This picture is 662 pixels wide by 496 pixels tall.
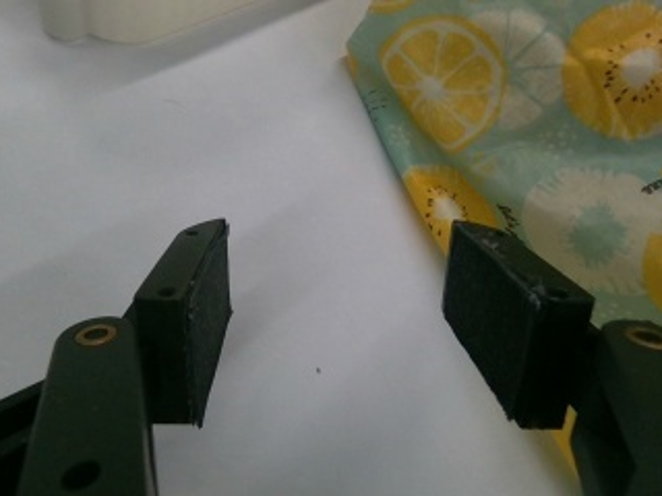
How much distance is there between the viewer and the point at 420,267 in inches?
6.70

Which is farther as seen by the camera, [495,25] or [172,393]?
[495,25]

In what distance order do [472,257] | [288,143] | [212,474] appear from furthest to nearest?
[288,143], [212,474], [472,257]

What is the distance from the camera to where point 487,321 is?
3.47 inches

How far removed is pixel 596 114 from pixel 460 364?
94 millimetres

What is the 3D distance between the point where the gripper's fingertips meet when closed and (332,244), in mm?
48

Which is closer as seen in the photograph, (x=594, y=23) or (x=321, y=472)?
(x=321, y=472)

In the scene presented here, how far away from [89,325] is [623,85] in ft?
0.548

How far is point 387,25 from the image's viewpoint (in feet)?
0.571

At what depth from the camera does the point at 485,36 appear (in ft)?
0.513

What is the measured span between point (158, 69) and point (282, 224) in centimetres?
7.7

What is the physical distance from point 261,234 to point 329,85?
8.2 centimetres

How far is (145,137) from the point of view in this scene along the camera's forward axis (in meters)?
0.150

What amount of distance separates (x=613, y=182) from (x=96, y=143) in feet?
0.556

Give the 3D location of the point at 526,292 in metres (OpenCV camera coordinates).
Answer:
(0.032, 0.007, 0.077)

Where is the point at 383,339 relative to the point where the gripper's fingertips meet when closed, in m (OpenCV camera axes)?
(0.017, 0.024, 0.038)

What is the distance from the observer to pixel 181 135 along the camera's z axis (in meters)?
0.156

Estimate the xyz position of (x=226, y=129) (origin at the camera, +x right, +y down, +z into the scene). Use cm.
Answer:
(-3.9, -4.4, 16.4)

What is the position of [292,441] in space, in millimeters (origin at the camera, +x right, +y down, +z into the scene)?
(-11, 55, 126)

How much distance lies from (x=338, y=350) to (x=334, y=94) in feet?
0.363

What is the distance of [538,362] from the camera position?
0.077m

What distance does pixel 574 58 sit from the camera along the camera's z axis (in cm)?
15.1

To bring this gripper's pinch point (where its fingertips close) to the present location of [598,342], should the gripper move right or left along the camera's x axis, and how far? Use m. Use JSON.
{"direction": "right", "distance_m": 0.041}

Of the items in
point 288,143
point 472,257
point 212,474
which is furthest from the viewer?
point 288,143

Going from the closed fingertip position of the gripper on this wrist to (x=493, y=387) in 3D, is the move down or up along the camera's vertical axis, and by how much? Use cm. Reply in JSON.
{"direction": "down", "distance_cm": 2.0}

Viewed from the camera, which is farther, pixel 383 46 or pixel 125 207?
pixel 383 46

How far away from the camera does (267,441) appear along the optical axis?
0.124 metres
